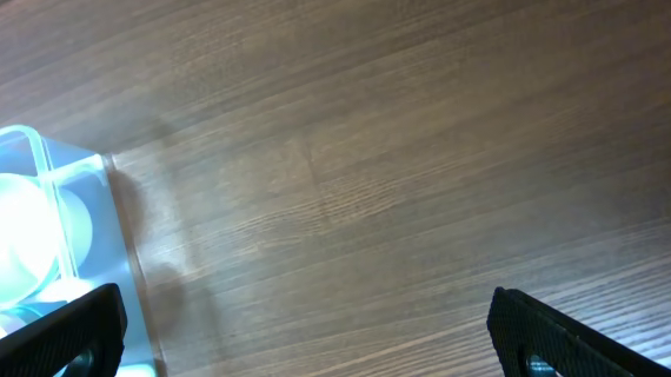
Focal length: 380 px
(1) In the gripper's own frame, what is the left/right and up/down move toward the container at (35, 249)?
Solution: You'd move 29.1 centimetres left and 17.1 centimetres down.
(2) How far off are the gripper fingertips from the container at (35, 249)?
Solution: 41.7 centimetres, roughly.
